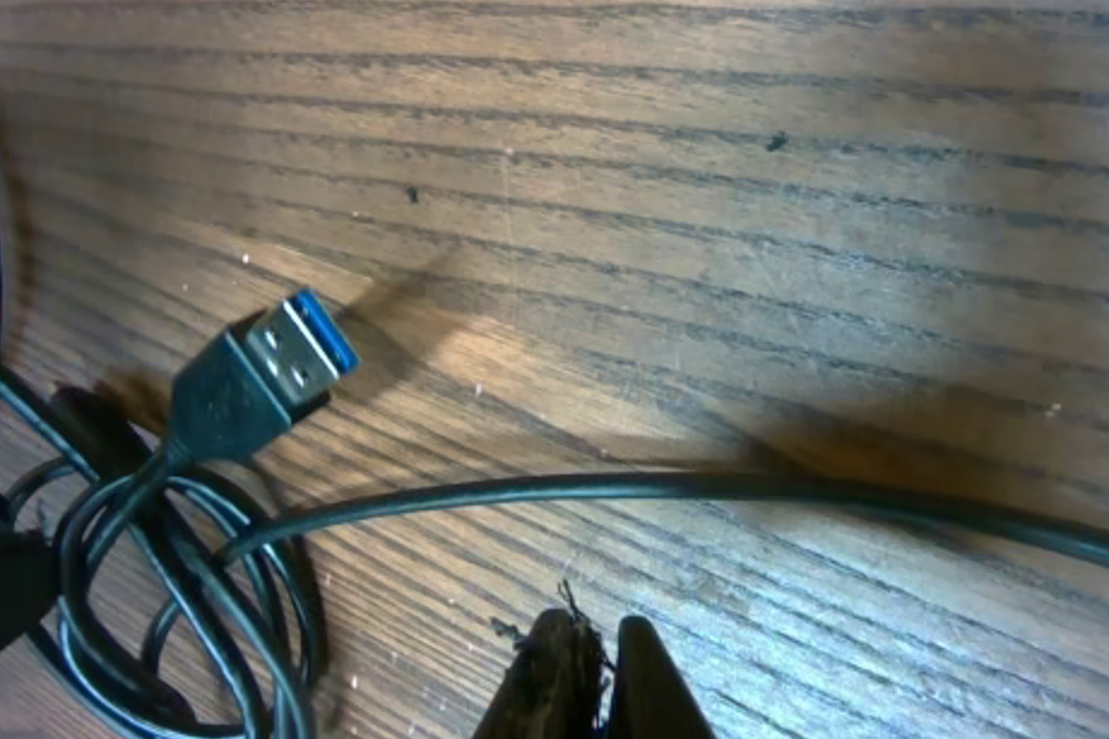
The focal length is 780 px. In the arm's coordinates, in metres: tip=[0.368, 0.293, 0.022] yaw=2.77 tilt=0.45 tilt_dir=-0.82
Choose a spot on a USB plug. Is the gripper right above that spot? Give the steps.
USB plug: pixel (251, 383)
Where the gripper would land: (685, 554)
Error right in the image ≈ -0.051 m
Error up in the image ≈ 0.029 m
Image right, in the arm's axes = (cos(yaw), sin(yaw)) = (cos(2.77), sin(2.77)) = (-0.932, 0.363)
Image up, in the arm's axes = (-sin(yaw), cos(yaw)) = (-0.363, -0.932)
Move = error right × image right + error up × image up = -0.051 × (-0.932, 0.363) + 0.029 × (-0.363, -0.932) = (0.037, -0.046) m
Goal = tip + move = (0.368, 0.293) + (0.037, -0.046) = (0.405, 0.247) m
Length of the move = √(0.037² + (-0.046)²) = 0.059 m
Lined up (within 0.02 m)? 0.059 ≥ 0.02, so no
